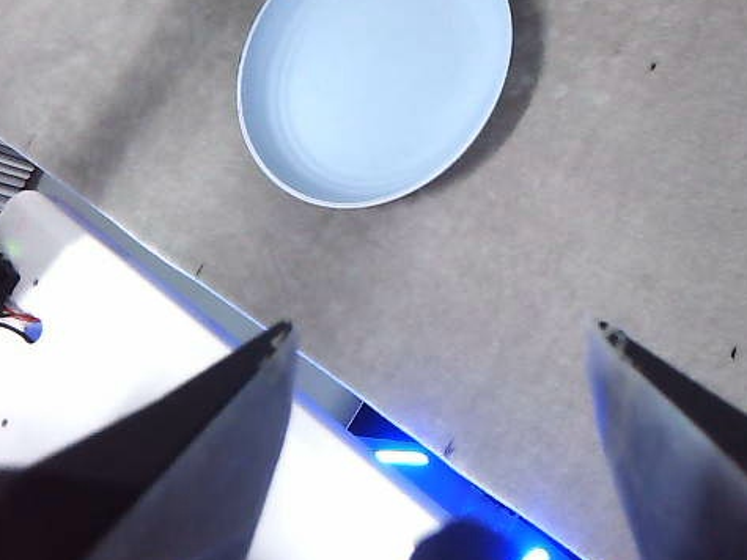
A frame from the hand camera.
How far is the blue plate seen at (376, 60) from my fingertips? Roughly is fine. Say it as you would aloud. Three hundred seventy-five millimetres.
